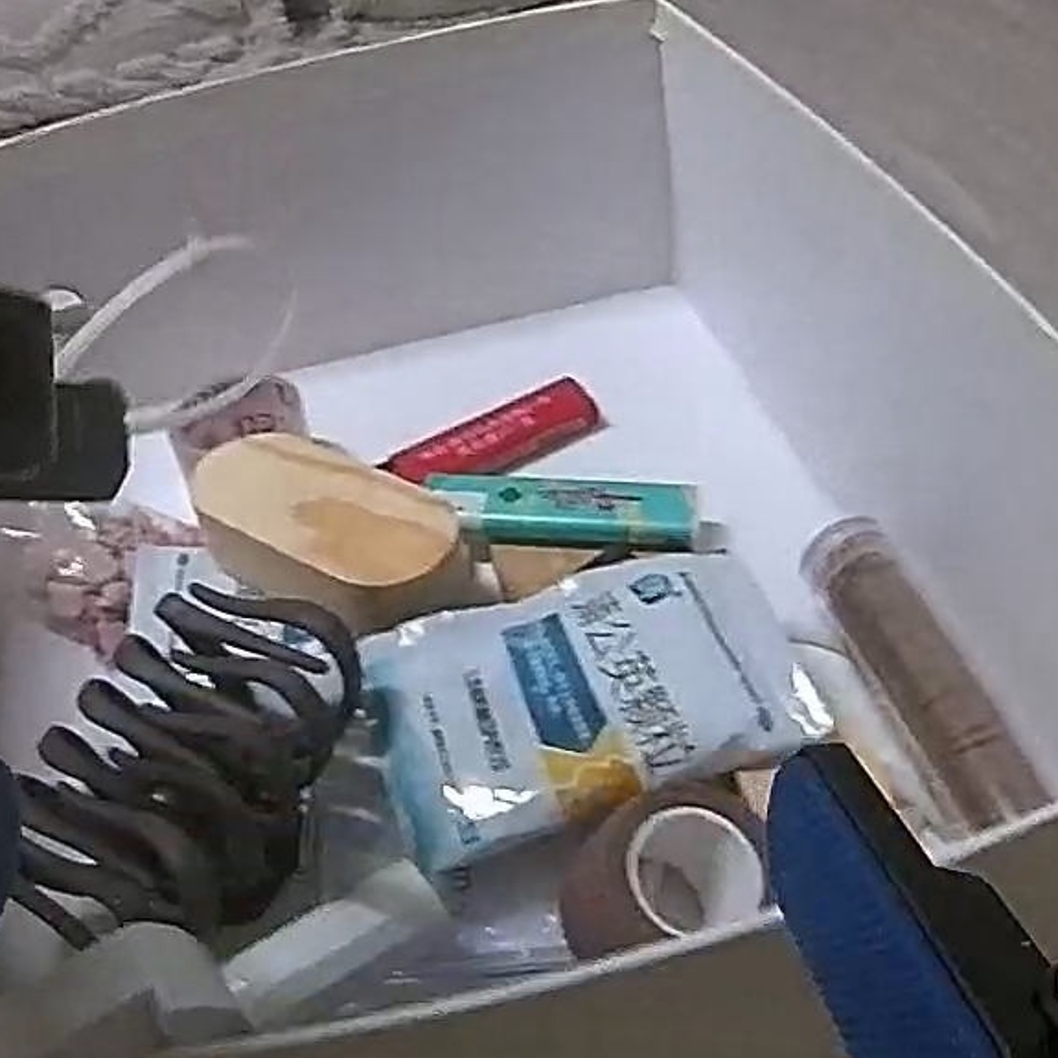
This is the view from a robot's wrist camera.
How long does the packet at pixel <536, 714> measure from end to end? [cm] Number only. 9.4
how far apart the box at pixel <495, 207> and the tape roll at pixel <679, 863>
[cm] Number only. 24.7
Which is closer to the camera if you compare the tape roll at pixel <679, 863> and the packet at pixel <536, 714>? tape roll
